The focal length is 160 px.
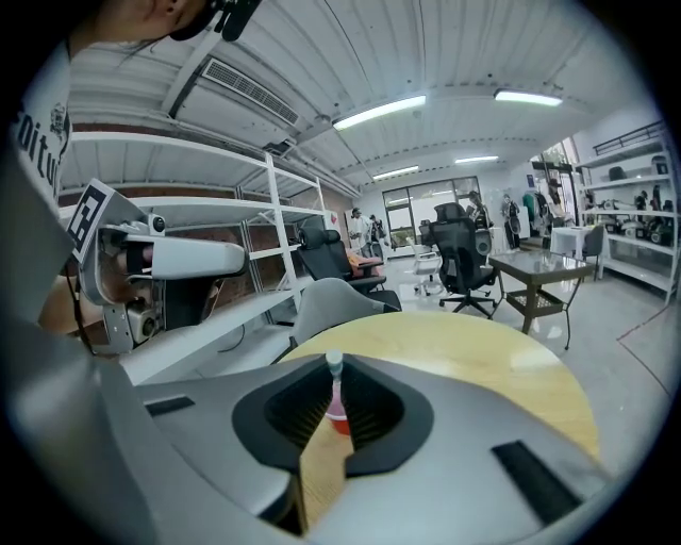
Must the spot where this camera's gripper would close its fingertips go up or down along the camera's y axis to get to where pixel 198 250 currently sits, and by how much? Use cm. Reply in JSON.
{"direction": "up", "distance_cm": 6.5}

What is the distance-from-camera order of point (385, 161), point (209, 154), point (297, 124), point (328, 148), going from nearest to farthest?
1. point (209, 154)
2. point (297, 124)
3. point (328, 148)
4. point (385, 161)

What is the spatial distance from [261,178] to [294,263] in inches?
48.90

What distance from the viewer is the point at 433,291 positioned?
215.8cm

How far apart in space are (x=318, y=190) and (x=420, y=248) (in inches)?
147.48

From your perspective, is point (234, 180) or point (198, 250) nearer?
point (198, 250)

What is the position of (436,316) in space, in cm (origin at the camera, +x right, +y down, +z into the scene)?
(26.3, 13.0, 39.4)

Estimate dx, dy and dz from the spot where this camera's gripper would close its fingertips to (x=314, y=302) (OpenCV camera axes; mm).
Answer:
(-133, 124, 722)

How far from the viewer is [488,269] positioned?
112.1cm

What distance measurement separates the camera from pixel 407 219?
4554 millimetres

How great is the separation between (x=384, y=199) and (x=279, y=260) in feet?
12.919

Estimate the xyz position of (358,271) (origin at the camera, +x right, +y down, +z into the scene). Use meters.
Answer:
(0.220, 0.034, 2.069)

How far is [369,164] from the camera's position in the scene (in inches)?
130.32

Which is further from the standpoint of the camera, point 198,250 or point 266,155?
point 266,155

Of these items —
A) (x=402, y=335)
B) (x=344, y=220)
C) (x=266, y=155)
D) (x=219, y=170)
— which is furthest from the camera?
(x=344, y=220)

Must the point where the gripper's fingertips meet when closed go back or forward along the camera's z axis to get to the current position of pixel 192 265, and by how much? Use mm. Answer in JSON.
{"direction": "back", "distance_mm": 24}

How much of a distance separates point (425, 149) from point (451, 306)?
3.294m

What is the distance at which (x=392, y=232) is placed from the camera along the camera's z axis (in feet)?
15.740

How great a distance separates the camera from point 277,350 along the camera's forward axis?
116.9 centimetres

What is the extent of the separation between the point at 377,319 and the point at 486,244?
2.845 metres

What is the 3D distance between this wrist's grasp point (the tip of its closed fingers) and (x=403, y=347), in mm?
290

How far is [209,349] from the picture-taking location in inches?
44.44

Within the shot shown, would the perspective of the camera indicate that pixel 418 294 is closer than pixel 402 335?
No

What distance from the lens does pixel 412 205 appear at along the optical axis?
439.5 centimetres

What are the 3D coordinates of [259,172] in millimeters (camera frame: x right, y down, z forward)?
(-799, -940, 1330)

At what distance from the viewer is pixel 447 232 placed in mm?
1228

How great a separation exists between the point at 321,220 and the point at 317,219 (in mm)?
73
